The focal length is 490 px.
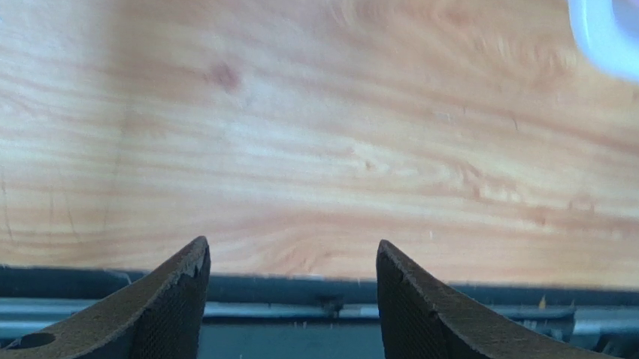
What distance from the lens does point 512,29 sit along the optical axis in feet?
0.919

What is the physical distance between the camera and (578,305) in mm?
471

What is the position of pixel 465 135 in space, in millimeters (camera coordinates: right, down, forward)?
(89, -27, 303)

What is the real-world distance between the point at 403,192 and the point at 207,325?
0.482 feet

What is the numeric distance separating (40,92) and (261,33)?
102 mm

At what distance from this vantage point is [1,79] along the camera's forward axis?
0.198m

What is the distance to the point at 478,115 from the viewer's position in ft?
0.984

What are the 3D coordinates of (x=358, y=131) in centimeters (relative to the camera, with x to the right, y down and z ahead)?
(2.1, -2.7, 27.4)

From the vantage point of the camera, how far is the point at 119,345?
0.071 metres

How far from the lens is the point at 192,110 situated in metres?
0.234

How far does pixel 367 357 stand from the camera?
1.193 ft

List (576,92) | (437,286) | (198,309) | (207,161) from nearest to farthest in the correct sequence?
1. (437,286)
2. (198,309)
3. (207,161)
4. (576,92)

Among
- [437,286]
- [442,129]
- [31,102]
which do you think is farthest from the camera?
[442,129]

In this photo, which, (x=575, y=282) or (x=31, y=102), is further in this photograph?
(x=575, y=282)

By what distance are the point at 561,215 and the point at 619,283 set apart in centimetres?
13.2

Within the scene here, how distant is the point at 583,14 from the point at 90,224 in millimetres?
229

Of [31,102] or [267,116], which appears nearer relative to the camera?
[31,102]

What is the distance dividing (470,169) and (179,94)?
0.189 metres

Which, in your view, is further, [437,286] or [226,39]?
[226,39]

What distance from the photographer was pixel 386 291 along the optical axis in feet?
0.432

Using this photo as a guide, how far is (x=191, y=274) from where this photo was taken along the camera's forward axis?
0.388 ft

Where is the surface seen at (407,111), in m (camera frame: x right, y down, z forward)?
(0.049, -0.038, 0.279)

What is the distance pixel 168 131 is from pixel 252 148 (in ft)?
0.146
